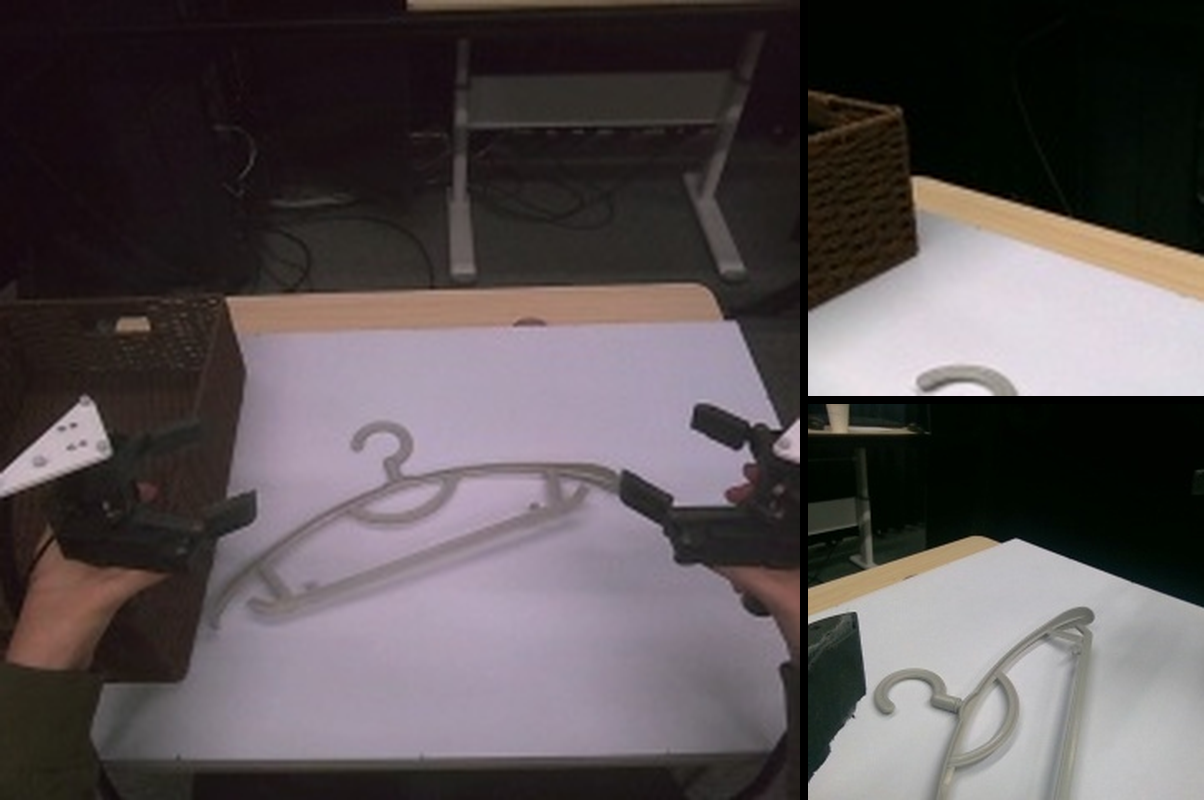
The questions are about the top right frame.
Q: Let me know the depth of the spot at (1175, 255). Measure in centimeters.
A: The spot at (1175, 255) sits about 61.1 centimeters away.
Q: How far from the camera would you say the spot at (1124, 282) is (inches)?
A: That's 20.9 inches.
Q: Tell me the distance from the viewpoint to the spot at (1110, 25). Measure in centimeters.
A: It's about 152.4 centimeters away.
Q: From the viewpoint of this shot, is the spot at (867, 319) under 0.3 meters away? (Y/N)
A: N
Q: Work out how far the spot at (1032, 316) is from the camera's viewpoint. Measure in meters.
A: That's 0.499 meters.
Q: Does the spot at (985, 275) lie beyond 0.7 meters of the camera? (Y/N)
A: N
